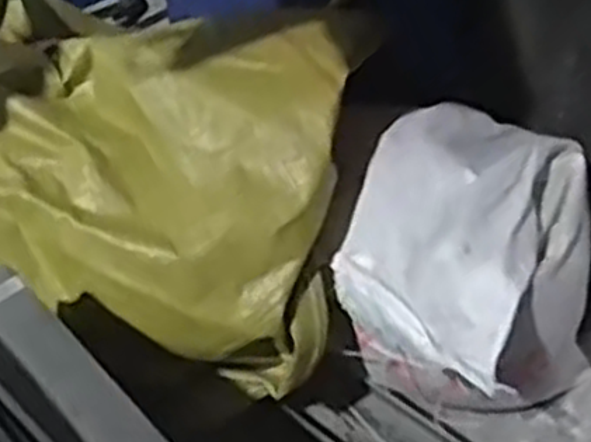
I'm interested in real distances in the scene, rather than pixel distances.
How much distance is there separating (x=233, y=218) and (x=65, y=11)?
47.5 cm

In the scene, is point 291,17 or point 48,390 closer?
point 48,390

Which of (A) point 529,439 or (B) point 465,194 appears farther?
(A) point 529,439

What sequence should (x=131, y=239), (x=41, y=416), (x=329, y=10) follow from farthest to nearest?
1. (x=329, y=10)
2. (x=131, y=239)
3. (x=41, y=416)

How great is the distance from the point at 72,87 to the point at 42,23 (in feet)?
0.838

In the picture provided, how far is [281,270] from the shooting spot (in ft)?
3.156

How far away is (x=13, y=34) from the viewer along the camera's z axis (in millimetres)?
1182

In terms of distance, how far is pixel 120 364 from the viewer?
3.470 feet

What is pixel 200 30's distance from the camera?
3.526 feet

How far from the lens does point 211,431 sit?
1.087 metres

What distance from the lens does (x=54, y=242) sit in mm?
964

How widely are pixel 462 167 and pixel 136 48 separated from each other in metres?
0.355

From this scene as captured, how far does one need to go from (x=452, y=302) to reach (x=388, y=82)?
0.270m

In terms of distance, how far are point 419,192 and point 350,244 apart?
0.088m

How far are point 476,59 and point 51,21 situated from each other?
0.532 metres

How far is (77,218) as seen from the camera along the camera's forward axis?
3.168ft

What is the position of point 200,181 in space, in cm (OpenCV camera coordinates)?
(-9.3, -3.8, 97.6)

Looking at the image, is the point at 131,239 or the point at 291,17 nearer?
the point at 131,239

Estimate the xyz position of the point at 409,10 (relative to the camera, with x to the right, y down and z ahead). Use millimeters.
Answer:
(135, -250, 1218)

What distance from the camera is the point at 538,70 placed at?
1157 millimetres

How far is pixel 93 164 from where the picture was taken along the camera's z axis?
1.011 metres

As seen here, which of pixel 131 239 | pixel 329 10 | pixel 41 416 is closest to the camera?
pixel 41 416

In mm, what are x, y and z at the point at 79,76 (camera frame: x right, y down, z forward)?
(-229, -153, 1062)
